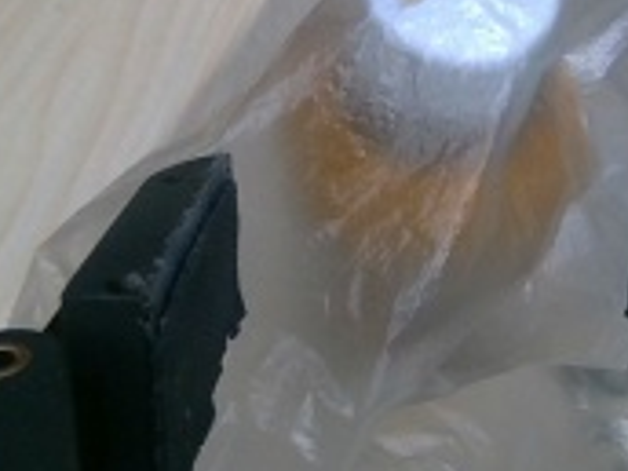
Query: how far away is point (184, 1) from the camera in this shot
No need to be exact.
Result: 0.31 m
Query: Which has the larger depth value, point (166, 111) or point (494, 458)?
Result: point (166, 111)
Query: Of the two, point (74, 147) and point (12, 407), which is closest to the camera?
Result: point (12, 407)
Query: How much more distant from the viewpoint is point (12, 224) than point (111, 414)? No need to be exact.
Result: 0.20 m
Query: I want to know how far point (12, 407) is from point (184, 1). No need to be exact.
Result: 0.27 m
